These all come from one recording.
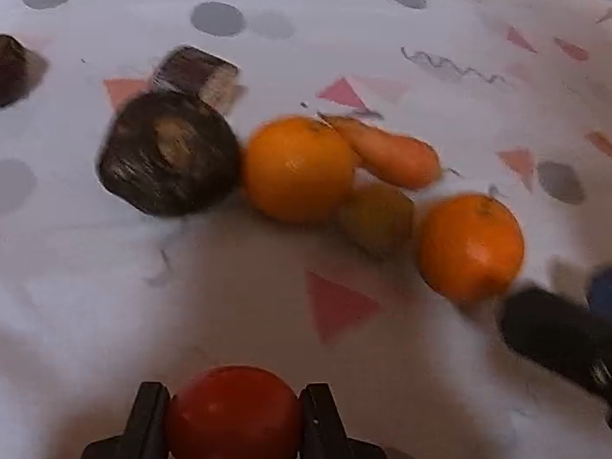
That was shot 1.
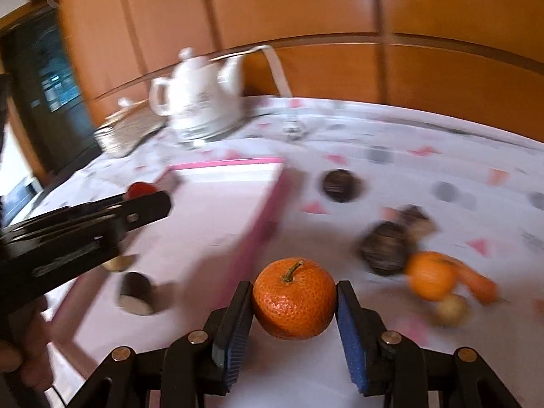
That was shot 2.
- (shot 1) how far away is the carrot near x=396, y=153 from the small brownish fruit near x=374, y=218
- 37 millimeters
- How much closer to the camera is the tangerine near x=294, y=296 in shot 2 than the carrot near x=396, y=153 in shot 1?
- 94 millimeters
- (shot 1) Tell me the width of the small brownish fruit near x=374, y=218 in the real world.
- 26 millimeters
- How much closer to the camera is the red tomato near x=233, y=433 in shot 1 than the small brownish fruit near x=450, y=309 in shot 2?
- 54 millimeters
